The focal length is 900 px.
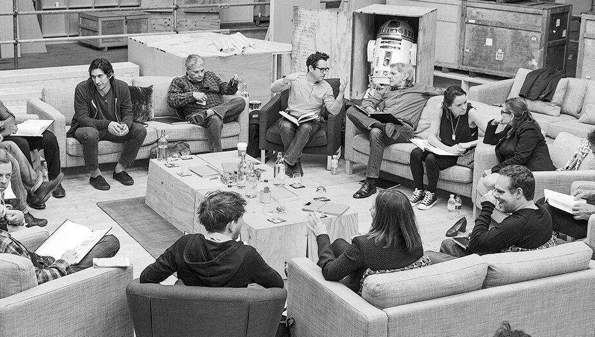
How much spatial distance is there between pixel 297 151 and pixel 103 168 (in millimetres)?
1754

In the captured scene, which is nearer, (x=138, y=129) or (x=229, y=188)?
(x=229, y=188)

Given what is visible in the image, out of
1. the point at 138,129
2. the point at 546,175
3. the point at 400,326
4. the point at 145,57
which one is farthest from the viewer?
the point at 145,57

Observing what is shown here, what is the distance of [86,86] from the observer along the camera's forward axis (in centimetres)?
743

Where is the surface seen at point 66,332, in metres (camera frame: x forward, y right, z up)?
(4.12, -1.05, -0.75)

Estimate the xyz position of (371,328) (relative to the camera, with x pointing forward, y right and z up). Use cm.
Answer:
(390, 32, -69)

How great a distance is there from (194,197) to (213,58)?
3.19 m

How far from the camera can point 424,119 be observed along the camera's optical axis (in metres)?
7.54

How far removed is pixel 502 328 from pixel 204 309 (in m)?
1.39

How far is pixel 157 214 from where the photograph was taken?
22.3 ft

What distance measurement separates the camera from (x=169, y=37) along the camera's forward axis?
33.2 feet

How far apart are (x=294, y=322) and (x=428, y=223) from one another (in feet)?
8.43

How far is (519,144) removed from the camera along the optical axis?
21.5 feet

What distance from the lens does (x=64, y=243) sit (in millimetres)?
4745

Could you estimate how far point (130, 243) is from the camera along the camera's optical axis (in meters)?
6.23

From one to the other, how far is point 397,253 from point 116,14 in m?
9.69

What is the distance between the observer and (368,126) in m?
7.46

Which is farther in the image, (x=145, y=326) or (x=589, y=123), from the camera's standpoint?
(x=589, y=123)

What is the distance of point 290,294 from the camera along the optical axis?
4.50 m

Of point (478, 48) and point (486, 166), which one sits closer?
point (486, 166)

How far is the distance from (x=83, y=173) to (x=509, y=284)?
4601mm

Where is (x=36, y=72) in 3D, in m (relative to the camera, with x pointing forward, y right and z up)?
(9.56, -2.78, 1.02)

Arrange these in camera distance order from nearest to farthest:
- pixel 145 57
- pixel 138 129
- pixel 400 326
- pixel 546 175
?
pixel 400 326 < pixel 546 175 < pixel 138 129 < pixel 145 57
